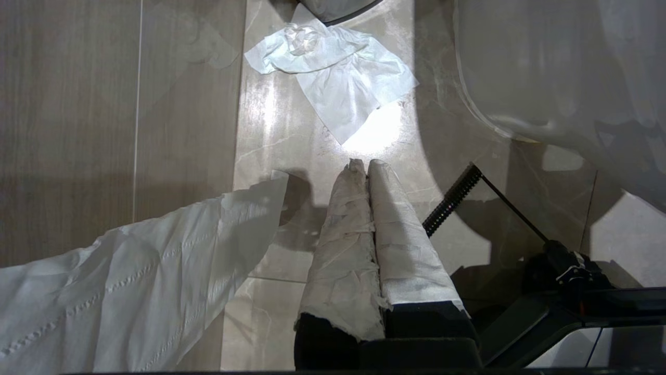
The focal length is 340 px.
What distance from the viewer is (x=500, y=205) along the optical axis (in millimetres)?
567

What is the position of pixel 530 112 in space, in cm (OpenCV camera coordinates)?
(24.5, -10.0, 41.7)

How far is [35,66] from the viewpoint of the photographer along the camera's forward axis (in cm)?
19.4

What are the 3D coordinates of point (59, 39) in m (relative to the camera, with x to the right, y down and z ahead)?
(-0.170, -0.095, 0.207)

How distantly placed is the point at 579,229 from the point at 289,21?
1.974ft

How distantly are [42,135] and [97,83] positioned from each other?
61 mm

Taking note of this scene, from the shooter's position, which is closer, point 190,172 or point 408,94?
point 190,172

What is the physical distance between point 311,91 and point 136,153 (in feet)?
1.048

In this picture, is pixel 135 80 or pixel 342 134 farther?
pixel 342 134

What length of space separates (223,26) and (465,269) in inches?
21.24

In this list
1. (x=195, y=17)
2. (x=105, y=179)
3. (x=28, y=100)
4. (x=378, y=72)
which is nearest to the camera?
(x=28, y=100)

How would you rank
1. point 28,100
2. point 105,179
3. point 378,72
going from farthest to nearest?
point 378,72
point 105,179
point 28,100

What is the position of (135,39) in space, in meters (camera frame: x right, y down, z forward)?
(-0.167, -0.129, 0.280)

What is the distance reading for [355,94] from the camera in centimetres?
55.5

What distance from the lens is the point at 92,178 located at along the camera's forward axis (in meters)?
0.256

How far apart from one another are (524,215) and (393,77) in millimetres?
321

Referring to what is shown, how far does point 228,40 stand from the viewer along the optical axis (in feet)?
1.609

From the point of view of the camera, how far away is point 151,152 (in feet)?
1.080

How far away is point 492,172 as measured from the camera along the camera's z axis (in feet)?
1.834

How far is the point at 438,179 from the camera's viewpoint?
1.857ft

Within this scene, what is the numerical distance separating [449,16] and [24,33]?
53.8cm

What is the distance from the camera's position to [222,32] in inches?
18.29

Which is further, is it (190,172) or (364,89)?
(364,89)
